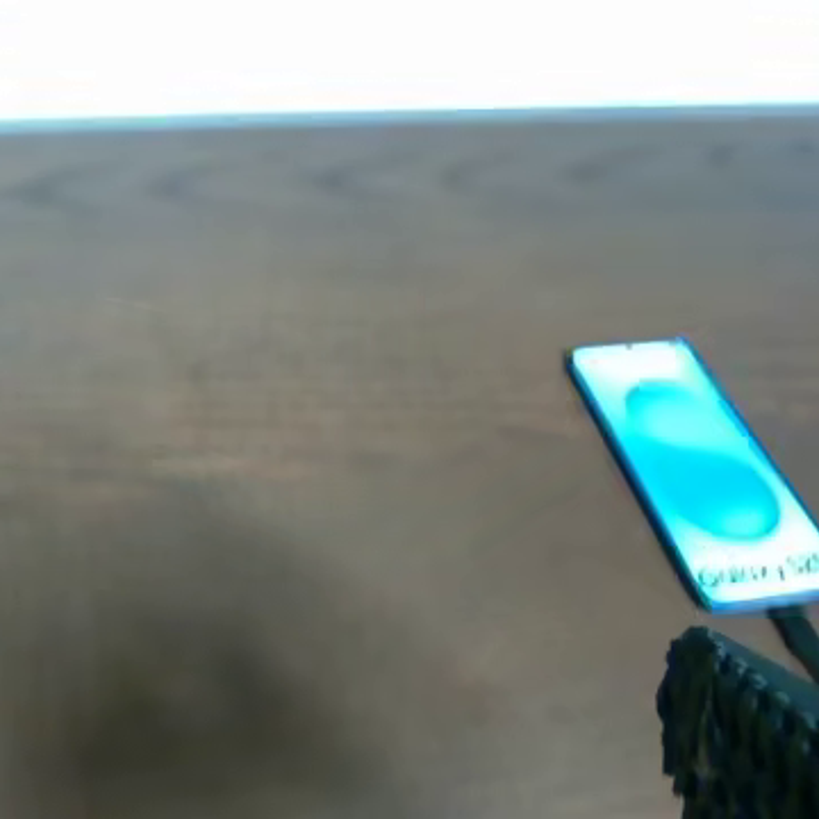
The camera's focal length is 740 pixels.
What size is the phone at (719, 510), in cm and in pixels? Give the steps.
True size: about 15.6 cm
Edge pixels: (602, 346), (786, 604)
Apparent size = sqrt((786 - 602)^2 + (604 - 346)^2) = 317 px
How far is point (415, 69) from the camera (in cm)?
57.8
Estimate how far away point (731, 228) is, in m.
0.52
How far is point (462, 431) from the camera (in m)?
0.37
